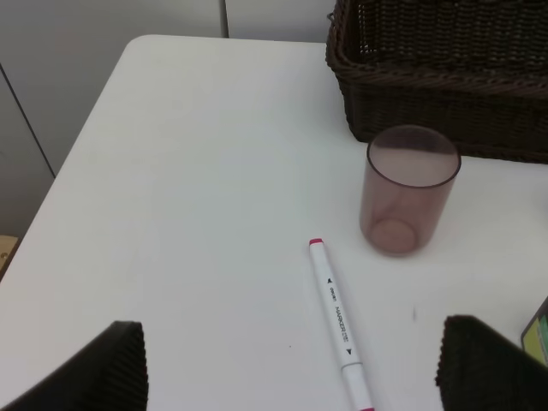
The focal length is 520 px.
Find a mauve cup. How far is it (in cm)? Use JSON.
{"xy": [410, 191], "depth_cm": 34.3}
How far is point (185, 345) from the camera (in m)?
0.363
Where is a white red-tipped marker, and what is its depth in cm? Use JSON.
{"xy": [340, 318], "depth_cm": 36.1}
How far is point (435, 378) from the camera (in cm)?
33.6
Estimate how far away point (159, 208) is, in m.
0.445
